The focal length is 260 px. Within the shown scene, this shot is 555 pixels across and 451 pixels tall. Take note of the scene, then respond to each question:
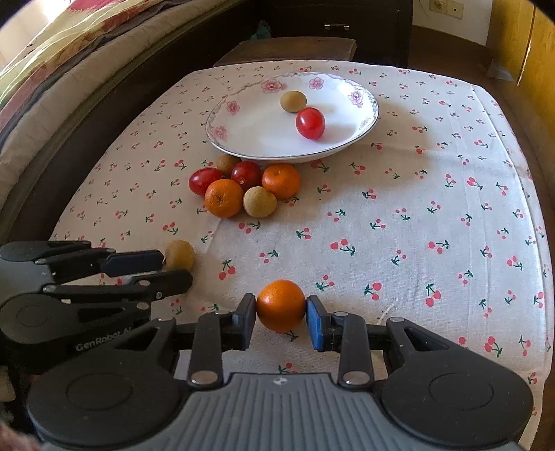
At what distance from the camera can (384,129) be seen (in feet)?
0.835

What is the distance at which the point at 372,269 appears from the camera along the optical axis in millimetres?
183

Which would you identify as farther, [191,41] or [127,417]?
[191,41]

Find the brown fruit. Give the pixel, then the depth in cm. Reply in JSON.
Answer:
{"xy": [181, 254], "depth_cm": 19.2}

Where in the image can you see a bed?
(52, 68)

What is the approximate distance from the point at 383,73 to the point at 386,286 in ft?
1.117

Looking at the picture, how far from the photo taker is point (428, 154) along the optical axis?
8.88 inches

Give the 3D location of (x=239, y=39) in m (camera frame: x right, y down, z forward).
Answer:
(-0.131, -0.650, 0.643)

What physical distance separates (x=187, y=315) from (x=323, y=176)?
0.170 meters

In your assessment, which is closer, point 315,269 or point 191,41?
point 315,269

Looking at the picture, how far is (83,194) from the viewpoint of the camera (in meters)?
0.285

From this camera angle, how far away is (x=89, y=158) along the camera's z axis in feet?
1.063

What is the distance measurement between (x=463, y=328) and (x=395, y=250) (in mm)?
83

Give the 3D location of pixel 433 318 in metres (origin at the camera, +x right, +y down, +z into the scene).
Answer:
(0.109, 0.055, 0.155)

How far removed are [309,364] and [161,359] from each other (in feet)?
0.390

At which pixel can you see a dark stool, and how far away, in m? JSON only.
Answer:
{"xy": [288, 48], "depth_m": 0.419}

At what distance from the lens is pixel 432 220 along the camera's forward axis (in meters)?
0.192

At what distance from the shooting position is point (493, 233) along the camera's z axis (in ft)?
0.563

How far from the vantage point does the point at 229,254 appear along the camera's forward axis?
21.0 centimetres

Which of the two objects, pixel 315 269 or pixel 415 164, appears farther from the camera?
pixel 415 164
